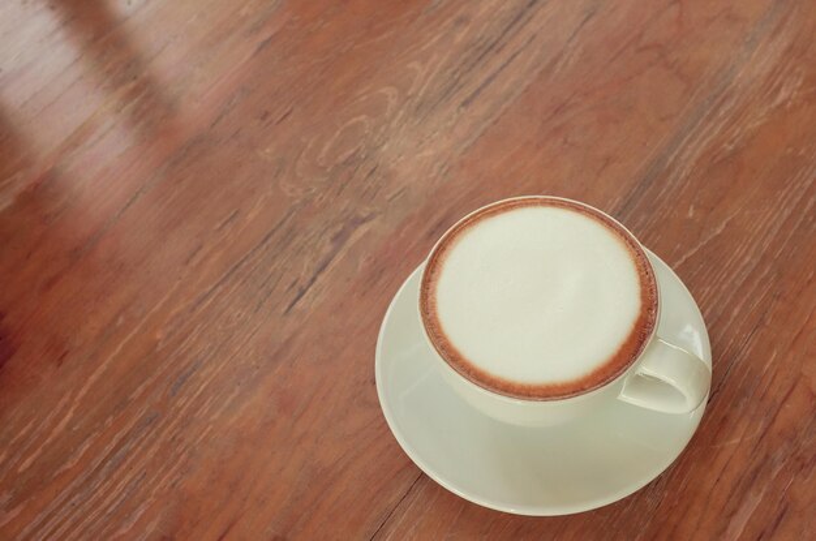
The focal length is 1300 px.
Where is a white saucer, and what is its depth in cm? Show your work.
Pixel: (529, 450)
Endpoints: (386, 416), (694, 432)
Size in the image = √((694 − 386)² + (432 − 416)²) = 308 px
Physical size ≈ 13.2 cm
Depth = focal length × physical size / size in the image = 1300 × 13.2 / 308 = 55.7 cm
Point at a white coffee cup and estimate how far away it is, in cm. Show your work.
Pixel: (630, 383)
Endpoints: (419, 310), (705, 391)
Size in the image = √((705 − 419)² + (391 − 310)²) = 297 px
Physical size ≈ 12.1 cm
Depth = focal length × physical size / size in the image = 1300 × 12.1 / 297 = 53.0 cm
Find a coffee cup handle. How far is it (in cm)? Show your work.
Pixel: (668, 380)
Endpoints: (623, 385), (711, 374)
Size in the image = √((711 − 623)² + (385 − 374)²) = 89 px
Physical size ≈ 3.6 cm
Depth = focal length × physical size / size in the image = 1300 × 3.6 / 89 = 52.6 cm
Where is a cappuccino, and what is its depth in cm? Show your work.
Pixel: (537, 299)
Endpoints: (420, 293), (657, 301)
Size in the image = √((657 − 420)² + (301 − 293)²) = 237 px
Physical size ≈ 9.9 cm
Depth = focal length × physical size / size in the image = 1300 × 9.9 / 237 = 54.3 cm
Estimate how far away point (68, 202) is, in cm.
69.0
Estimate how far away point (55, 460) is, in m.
0.599
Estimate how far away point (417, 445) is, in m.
0.564
